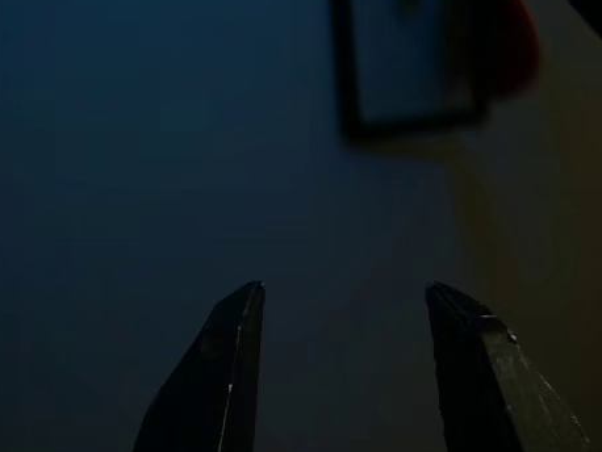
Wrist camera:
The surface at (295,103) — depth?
206 mm.
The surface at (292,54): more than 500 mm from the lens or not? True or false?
False.
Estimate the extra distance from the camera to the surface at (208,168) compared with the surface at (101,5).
32 mm.
